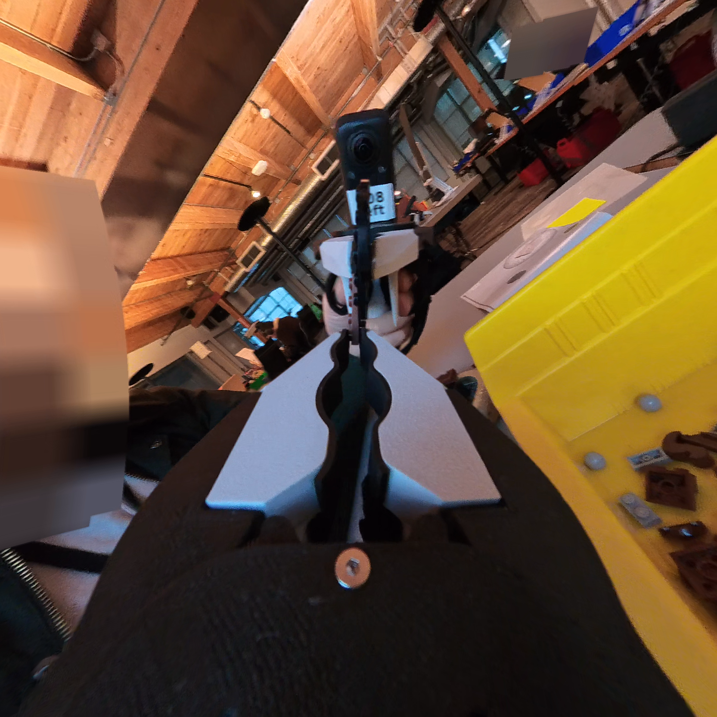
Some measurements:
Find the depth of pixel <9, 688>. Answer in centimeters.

Maybe 21.6 cm.

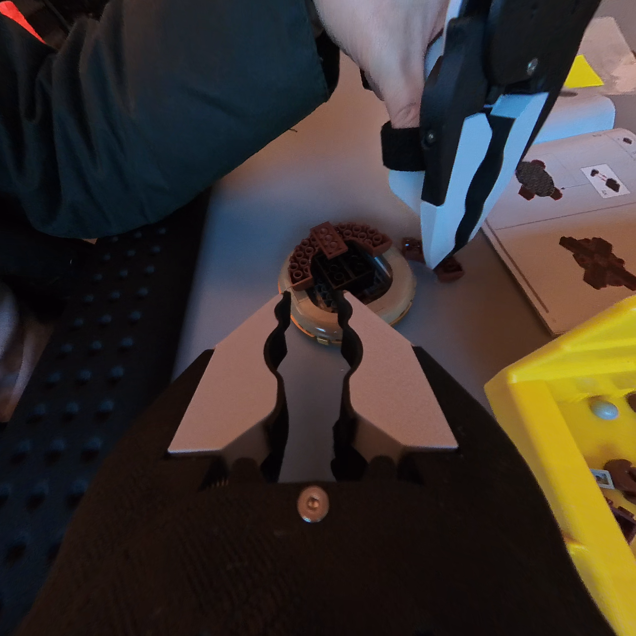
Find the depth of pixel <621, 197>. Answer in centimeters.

Maybe 22.3 cm.

